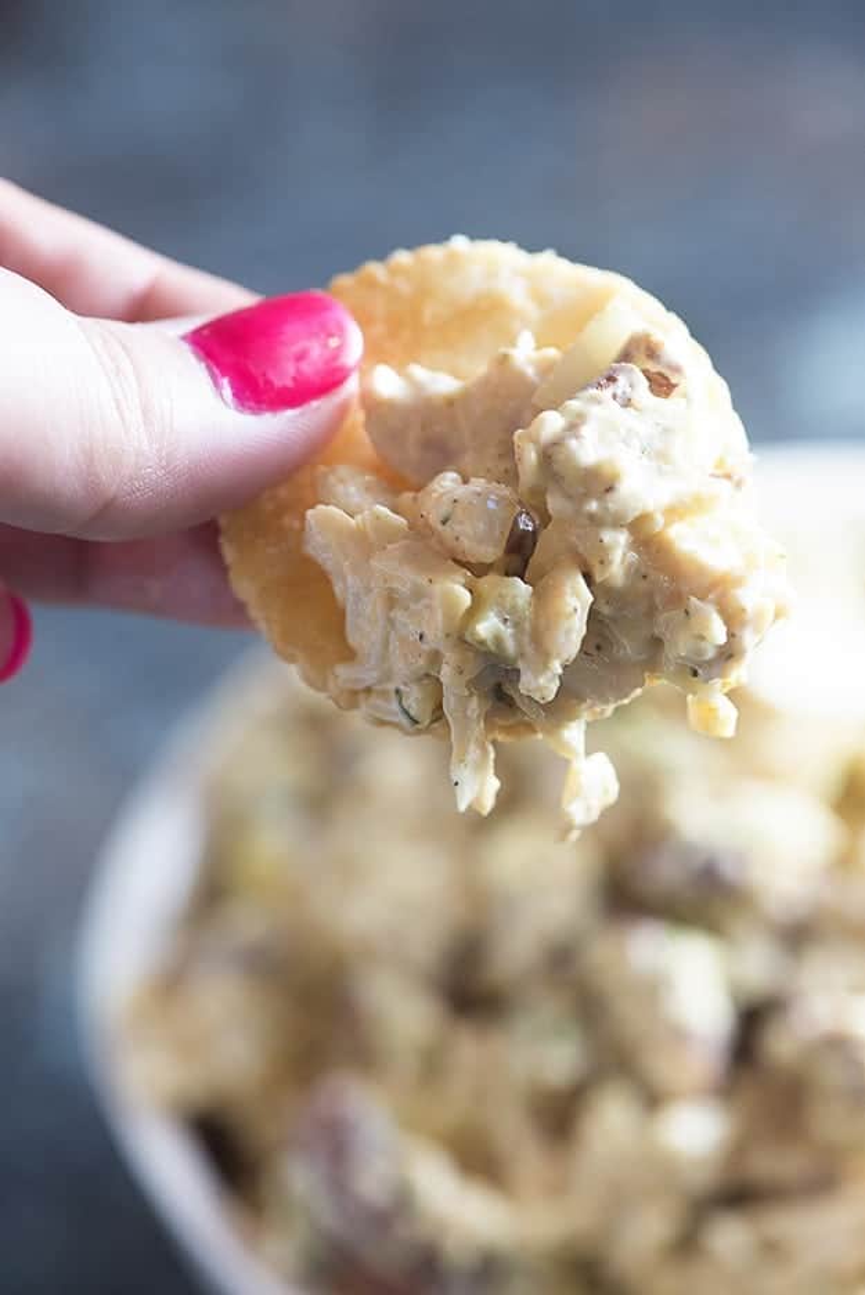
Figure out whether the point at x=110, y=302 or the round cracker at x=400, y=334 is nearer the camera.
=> the round cracker at x=400, y=334
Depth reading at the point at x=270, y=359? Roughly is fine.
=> 8 inches
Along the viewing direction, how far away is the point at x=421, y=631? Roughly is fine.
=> 7 inches
